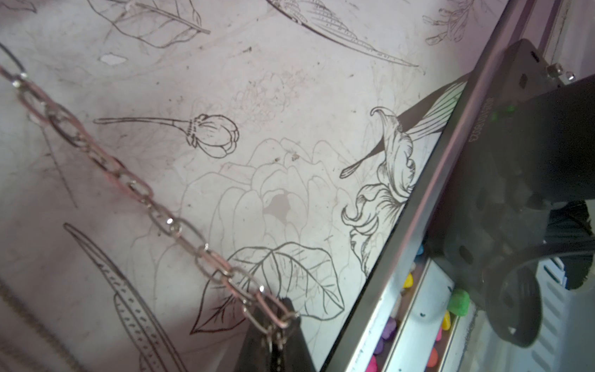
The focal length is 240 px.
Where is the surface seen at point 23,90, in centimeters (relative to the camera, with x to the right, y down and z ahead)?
(-10.0, -3.3, 7.6)

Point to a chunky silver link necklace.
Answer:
(133, 184)

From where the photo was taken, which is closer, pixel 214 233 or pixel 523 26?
pixel 214 233

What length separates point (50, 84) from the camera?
80 millimetres

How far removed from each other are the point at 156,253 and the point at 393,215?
118 mm

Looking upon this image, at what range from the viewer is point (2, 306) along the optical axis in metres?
0.068

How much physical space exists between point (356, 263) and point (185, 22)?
0.449 ft

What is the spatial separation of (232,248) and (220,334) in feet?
0.100

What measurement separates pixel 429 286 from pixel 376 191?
5.5 cm

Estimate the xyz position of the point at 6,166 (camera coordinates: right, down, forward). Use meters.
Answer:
(-0.100, -0.006, 0.072)

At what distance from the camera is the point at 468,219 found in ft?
0.461

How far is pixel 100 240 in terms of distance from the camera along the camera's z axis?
0.080m

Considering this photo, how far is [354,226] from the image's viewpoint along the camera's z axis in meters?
0.125

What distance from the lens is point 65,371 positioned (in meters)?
0.072

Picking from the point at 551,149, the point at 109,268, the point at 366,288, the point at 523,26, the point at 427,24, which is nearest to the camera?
the point at 109,268

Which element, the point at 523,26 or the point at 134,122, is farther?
the point at 523,26

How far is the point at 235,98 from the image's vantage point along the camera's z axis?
10.9cm

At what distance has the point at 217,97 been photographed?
0.106 meters
